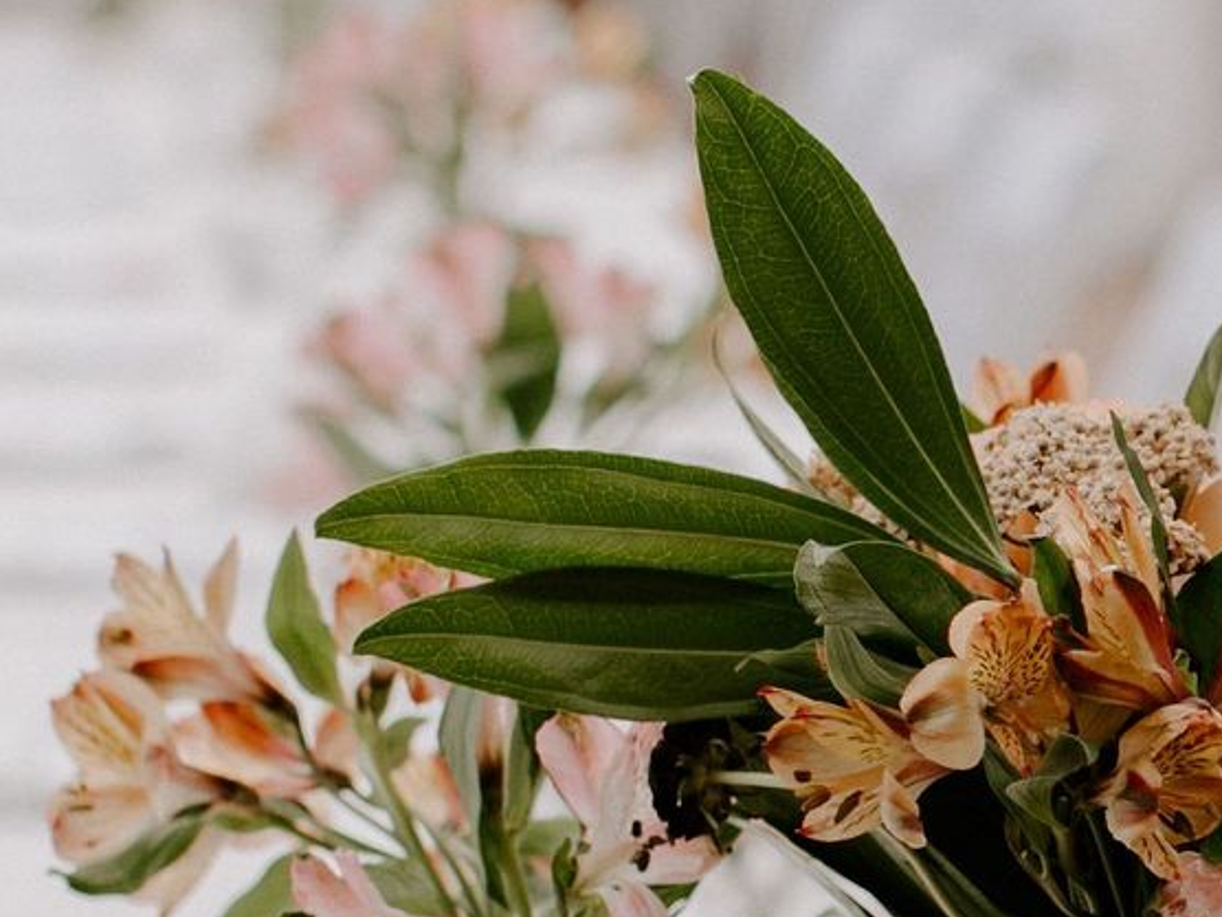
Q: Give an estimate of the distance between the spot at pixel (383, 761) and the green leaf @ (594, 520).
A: Looks like 12.5 cm.
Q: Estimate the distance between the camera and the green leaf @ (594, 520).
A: Approximately 114.6 cm.
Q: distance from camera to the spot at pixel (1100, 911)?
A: Roughly 113.7 cm from the viewpoint.
